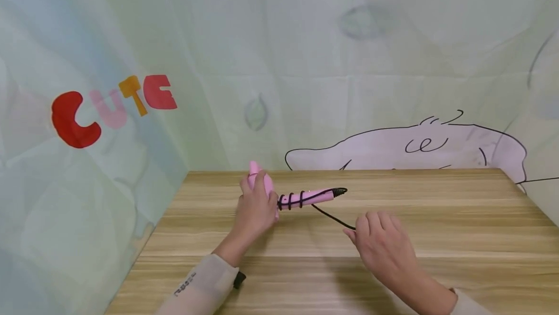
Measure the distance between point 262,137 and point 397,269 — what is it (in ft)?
1.529

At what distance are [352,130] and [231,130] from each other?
1.098 feet

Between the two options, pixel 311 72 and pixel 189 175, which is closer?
pixel 311 72

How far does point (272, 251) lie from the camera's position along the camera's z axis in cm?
54.3

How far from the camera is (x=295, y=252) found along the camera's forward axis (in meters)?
0.538

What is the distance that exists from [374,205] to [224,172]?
0.472 metres

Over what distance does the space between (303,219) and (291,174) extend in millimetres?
172

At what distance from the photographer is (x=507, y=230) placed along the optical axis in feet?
1.681

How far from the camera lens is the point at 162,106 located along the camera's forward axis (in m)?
0.608

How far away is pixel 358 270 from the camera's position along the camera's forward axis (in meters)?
0.494

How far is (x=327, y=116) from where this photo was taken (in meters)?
0.601

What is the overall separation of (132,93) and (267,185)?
1.229 ft

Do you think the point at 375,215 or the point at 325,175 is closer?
the point at 375,215

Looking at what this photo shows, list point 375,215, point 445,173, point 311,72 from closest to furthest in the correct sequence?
point 375,215 < point 311,72 < point 445,173

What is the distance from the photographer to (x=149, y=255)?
56.0 centimetres

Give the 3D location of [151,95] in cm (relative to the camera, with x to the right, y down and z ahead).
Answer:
(-31.1, -16.8, 58.9)

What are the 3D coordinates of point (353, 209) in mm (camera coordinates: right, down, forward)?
(200, 156, 614)

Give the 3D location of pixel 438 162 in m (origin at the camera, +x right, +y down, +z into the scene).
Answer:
(0.493, 0.018, 0.685)

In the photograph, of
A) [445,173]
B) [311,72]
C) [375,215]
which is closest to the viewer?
[375,215]

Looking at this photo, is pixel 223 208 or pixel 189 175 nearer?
pixel 223 208

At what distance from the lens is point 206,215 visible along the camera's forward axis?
24.81 inches

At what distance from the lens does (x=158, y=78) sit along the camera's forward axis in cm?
57.2

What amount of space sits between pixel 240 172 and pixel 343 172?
1.099 feet
